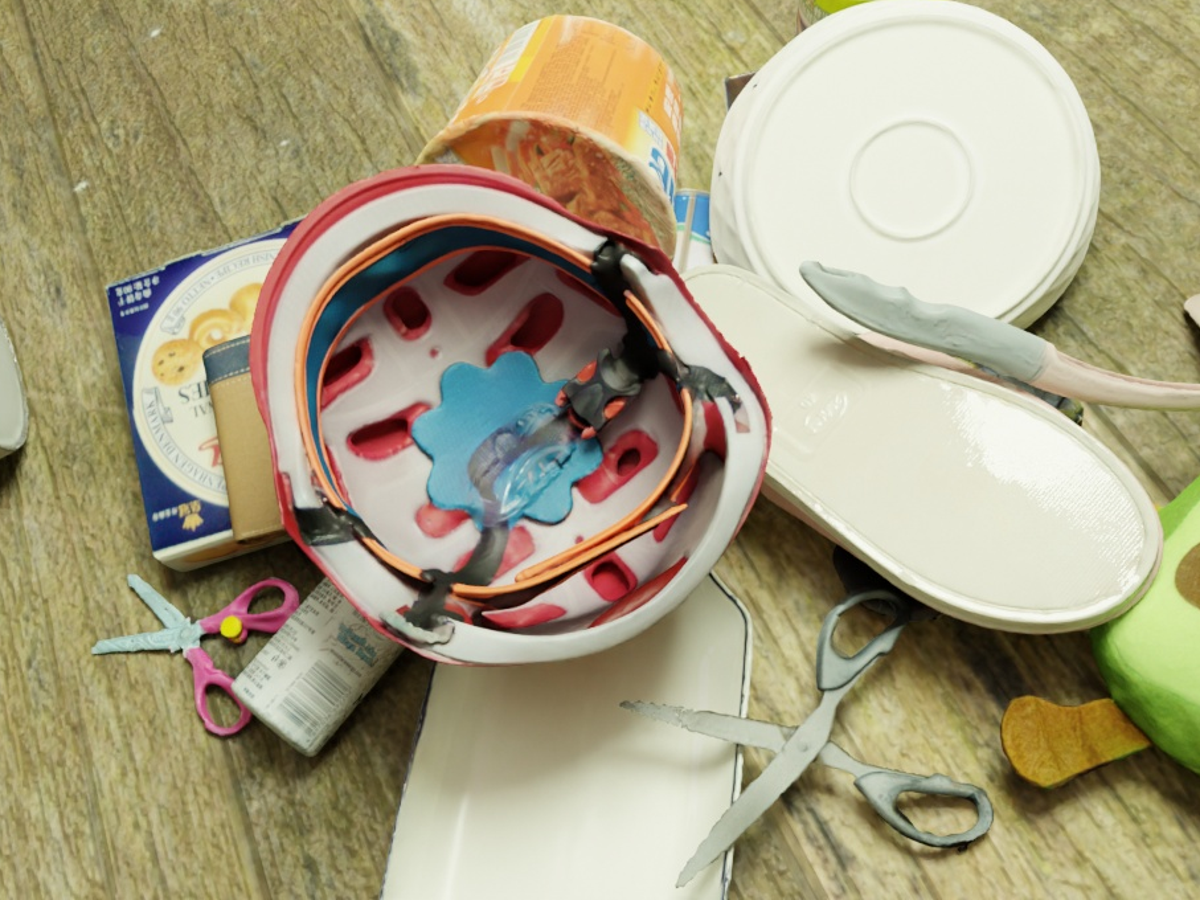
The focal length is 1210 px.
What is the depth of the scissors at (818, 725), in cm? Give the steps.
Opposite edges: (675, 887), (939, 776)
Physical span across the line of sight ≈ 13.2 cm
Span in the image = √((939 - 675)² + (887 - 776)²) = 286 px
Distance = focal length · physical span / span in the image = 1210 · 13.2 / 286 = 55.8 cm
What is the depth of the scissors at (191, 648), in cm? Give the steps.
Opposite edges: (92, 647), (251, 715)
Physical span across the line of sight ≈ 9.9 cm
Span in the image = √((251 - 92)² + (715 - 647)²) = 173 px
Distance = focal length · physical span / span in the image = 1210 · 9.9 / 173 = 69.2 cm
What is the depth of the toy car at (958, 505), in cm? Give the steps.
Opposite edges: (800, 435), (1116, 550)
Physical span across the line of sight ≈ 17.1 cm
Span in the image = √((1116 - 800)² + (550 - 435)²) = 336 px
Distance = focal length · physical span / span in the image = 1210 · 17.1 / 336 = 61.6 cm
